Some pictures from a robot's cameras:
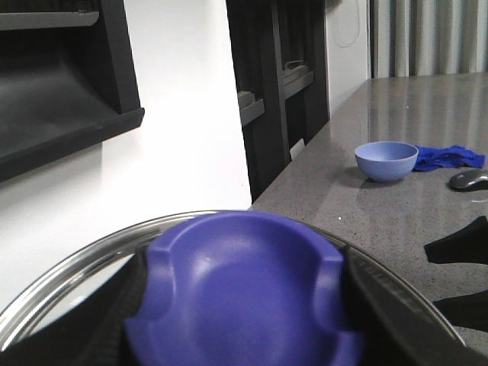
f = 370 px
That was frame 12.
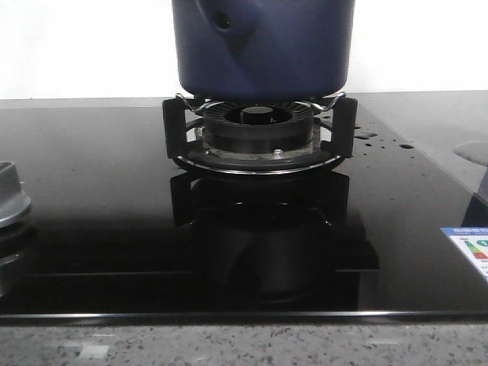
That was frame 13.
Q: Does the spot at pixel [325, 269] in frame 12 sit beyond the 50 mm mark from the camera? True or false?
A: true
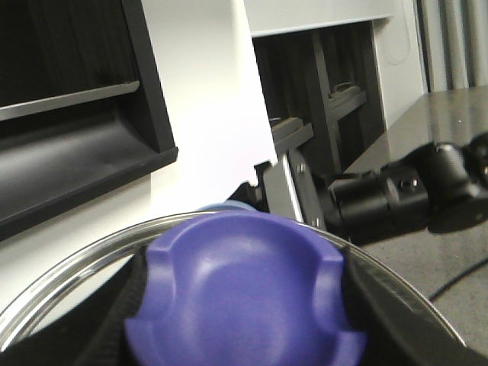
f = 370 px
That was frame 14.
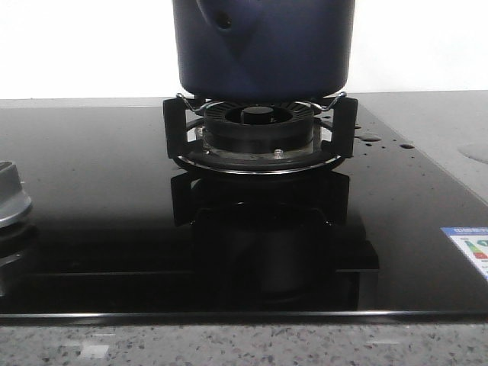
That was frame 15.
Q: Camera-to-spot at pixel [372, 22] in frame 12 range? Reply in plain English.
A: The spot at pixel [372, 22] in frame 12 sits 2422 mm from the camera.
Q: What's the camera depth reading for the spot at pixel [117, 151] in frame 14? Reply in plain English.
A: In camera coordinates, the spot at pixel [117, 151] in frame 14 has a depth of 536 mm.
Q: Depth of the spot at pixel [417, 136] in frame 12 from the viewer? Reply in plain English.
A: The spot at pixel [417, 136] in frame 12 is at a depth of 1254 mm.
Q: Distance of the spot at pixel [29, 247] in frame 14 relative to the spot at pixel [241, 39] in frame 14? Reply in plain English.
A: The spot at pixel [29, 247] in frame 14 lies at a distance from the spot at pixel [241, 39] in frame 14 of about 593 mm.
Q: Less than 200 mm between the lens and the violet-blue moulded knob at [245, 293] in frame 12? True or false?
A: true
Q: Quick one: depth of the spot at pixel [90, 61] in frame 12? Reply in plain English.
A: The spot at pixel [90, 61] in frame 12 sits 418 mm from the camera.
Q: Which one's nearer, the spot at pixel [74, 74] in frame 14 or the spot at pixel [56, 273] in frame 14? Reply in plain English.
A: Out of the spot at pixel [74, 74] in frame 14 and the spot at pixel [56, 273] in frame 14, closest to the camera is the spot at pixel [56, 273] in frame 14.
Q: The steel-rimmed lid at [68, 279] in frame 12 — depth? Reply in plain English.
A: The steel-rimmed lid at [68, 279] in frame 12 is at a depth of 164 mm.
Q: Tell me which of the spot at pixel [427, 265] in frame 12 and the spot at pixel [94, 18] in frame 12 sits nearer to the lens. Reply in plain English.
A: Looking at the spot at pixel [427, 265] in frame 12 and the spot at pixel [94, 18] in frame 12, the camera sits closer to the spot at pixel [94, 18] in frame 12.
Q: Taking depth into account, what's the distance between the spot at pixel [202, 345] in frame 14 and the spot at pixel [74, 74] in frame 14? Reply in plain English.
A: As the crow flies, the spot at pixel [202, 345] in frame 14 to the spot at pixel [74, 74] in frame 14 is 486 mm.
